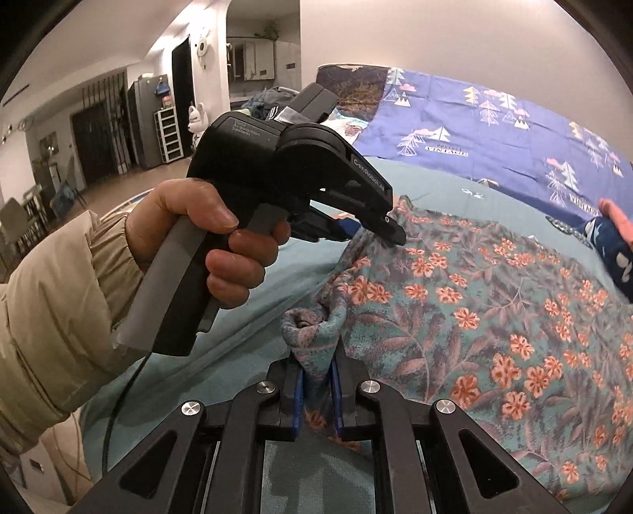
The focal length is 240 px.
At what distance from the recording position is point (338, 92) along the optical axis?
1025 millimetres

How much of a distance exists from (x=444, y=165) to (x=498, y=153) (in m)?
0.278

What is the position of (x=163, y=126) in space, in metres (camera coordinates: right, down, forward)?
(-2.353, -2.319, 2.640)

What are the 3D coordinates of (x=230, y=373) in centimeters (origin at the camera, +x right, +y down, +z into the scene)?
(-5.1, 5.6, 12.9)

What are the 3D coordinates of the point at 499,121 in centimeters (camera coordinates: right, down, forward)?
(78.8, -68.3, 67.0)

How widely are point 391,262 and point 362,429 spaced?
0.112 metres

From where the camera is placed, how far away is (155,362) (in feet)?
0.440

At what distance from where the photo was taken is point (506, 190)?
0.503 metres

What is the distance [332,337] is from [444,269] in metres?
0.102

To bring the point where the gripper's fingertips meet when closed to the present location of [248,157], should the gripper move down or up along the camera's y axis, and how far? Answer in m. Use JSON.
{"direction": "up", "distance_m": 0.089}

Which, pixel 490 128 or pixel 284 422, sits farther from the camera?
pixel 490 128

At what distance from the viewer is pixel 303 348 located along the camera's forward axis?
0.091 m

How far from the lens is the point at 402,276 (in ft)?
0.475

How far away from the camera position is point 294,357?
9.6cm

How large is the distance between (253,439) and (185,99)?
12.881 ft

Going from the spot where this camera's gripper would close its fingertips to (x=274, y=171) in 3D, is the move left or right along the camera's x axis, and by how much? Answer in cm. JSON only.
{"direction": "left", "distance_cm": 2.0}

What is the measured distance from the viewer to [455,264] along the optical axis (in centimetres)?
15.5

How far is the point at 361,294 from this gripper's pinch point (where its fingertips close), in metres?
0.036

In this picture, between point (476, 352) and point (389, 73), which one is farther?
point (389, 73)

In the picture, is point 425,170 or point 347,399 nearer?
point 347,399

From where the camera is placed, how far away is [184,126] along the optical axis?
8.981ft

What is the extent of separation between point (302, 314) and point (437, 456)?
0.079 m

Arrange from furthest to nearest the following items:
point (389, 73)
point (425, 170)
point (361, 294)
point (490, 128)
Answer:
point (389, 73) → point (490, 128) → point (425, 170) → point (361, 294)

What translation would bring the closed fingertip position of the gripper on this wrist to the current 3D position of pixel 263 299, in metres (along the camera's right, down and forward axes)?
(-0.043, -0.021, 0.054)

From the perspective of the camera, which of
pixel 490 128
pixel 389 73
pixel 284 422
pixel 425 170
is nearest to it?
pixel 284 422

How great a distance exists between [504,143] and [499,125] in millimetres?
135

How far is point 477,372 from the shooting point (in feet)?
0.305
